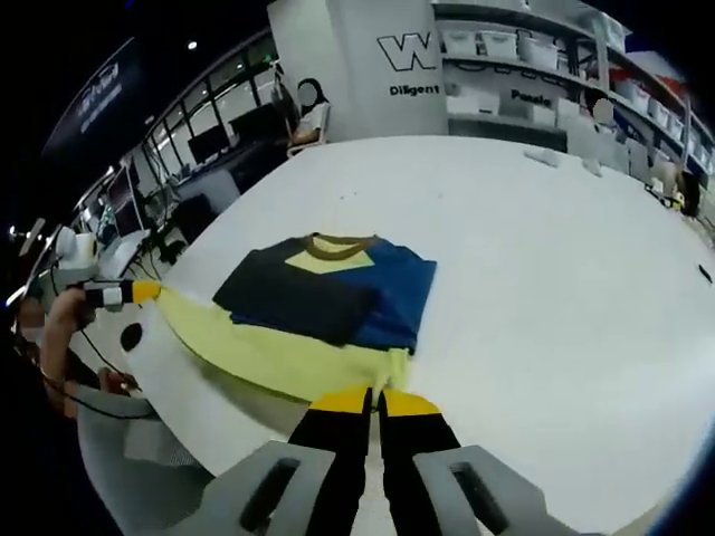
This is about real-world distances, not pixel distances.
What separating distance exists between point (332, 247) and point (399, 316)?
189mm

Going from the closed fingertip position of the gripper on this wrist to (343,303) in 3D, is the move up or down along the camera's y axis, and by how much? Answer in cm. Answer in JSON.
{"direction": "up", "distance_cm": 2.5}

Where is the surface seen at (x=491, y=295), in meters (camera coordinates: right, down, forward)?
(0.159, 0.020, 0.282)

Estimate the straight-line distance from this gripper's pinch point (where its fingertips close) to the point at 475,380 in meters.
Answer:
0.141

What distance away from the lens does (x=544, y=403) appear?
17.3 cm

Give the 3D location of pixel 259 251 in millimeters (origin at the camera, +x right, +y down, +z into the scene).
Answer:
(-225, -58, 441)

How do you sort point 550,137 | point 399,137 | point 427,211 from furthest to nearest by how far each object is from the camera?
point 550,137
point 399,137
point 427,211

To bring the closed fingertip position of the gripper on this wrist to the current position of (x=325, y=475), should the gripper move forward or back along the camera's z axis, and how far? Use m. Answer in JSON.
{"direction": "back", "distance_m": 0.080}

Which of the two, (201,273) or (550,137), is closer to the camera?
(201,273)

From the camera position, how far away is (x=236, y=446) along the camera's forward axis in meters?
0.196

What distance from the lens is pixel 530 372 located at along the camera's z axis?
20.2 centimetres

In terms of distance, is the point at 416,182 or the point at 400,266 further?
the point at 416,182

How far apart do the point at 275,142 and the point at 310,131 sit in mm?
388

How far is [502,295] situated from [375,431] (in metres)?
0.227

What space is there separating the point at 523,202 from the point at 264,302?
1.777ft

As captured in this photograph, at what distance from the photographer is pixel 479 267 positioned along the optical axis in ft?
1.044

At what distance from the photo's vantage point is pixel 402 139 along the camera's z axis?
33.55 inches

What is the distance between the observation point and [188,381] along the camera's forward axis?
0.264 meters

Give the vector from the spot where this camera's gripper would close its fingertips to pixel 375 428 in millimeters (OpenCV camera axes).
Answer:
(-6, 90, 72)

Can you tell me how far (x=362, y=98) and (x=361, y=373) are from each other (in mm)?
2728

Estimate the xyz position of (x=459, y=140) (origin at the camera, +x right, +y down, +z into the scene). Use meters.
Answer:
(0.354, -0.557, 0.768)

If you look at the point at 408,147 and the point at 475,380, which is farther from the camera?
the point at 408,147

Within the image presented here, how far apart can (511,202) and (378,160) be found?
0.448 m

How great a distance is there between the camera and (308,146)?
1.758 metres

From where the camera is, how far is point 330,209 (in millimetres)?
510

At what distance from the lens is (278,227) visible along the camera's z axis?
507 millimetres

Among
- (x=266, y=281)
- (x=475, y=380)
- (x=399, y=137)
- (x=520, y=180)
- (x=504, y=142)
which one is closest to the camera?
(x=475, y=380)
